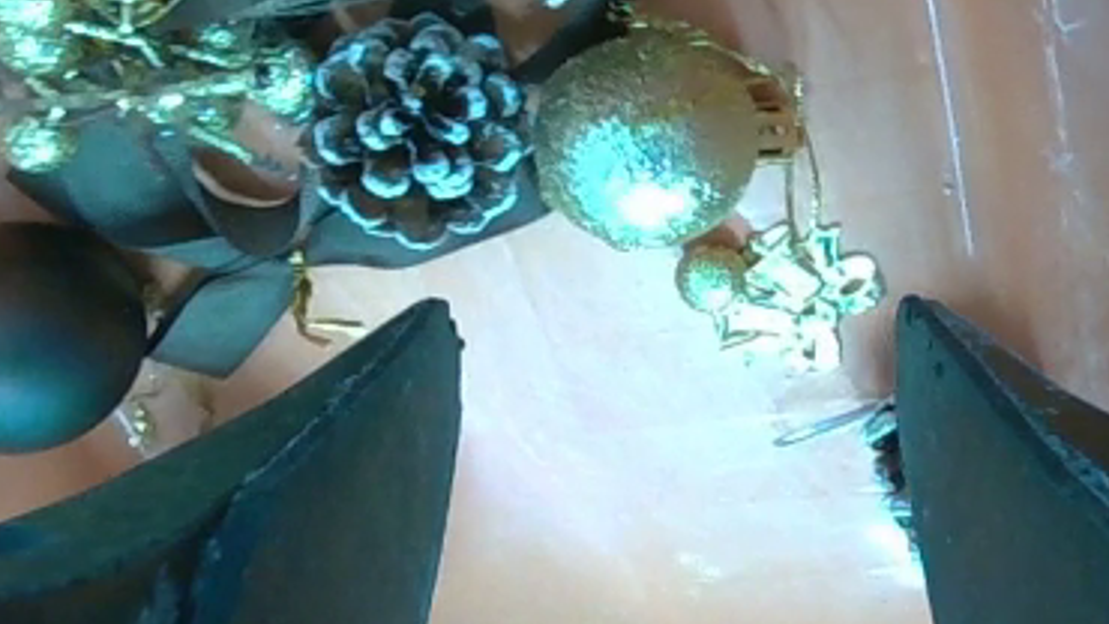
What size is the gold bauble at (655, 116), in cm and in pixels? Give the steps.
Real size ≈ 3.8 cm
Edge pixels: (596, 236), (695, 37)
Size in the image = √((695 − 596)² + (236 − 37)²) = 222 px
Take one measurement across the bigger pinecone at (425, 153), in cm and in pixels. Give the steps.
Real size ≈ 3.9 cm
Edge pixels: (390, 22), (447, 234)
Size in the image = √((447 − 390)² + (234 − 22)²) = 220 px
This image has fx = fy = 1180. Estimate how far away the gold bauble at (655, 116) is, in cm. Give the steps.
Depth = focal length × real size / size in the image = 1180 × 3.8 / 222 = 20.2 cm
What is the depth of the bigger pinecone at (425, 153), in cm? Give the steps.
Depth = focal length × real size / size in the image = 1180 × 3.9 / 220 = 20.9 cm
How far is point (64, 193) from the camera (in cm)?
24.1
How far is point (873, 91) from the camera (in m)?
0.223
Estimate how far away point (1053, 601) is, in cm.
8.6
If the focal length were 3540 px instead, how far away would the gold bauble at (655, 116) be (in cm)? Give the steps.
Depth = focal length × real size / size in the image = 3540 × 3.8 / 222 = 60.6 cm
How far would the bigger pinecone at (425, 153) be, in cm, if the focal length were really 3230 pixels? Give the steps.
Depth = focal length × real size / size in the image = 3230 × 3.9 / 220 = 57.3 cm
